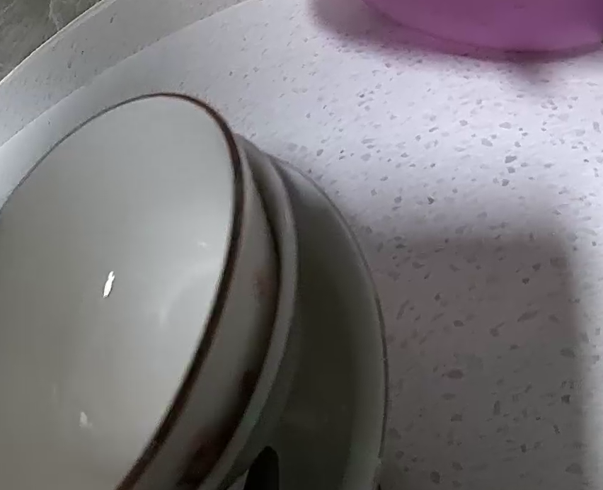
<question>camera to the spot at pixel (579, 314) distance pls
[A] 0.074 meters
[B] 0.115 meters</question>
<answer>[B] 0.115 meters</answer>
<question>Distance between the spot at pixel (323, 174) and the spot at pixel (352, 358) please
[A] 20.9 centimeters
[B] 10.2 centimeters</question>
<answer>[B] 10.2 centimeters</answer>
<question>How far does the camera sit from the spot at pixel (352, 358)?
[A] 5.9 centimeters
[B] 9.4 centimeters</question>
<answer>[B] 9.4 centimeters</answer>
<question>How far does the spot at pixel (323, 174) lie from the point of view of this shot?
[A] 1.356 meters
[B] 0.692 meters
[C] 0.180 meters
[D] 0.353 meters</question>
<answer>[C] 0.180 meters</answer>
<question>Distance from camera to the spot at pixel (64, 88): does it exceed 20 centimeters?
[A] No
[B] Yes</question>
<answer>[B] Yes</answer>
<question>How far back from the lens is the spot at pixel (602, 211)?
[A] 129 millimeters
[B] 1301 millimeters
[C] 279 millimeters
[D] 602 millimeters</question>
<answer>[A] 129 millimeters</answer>
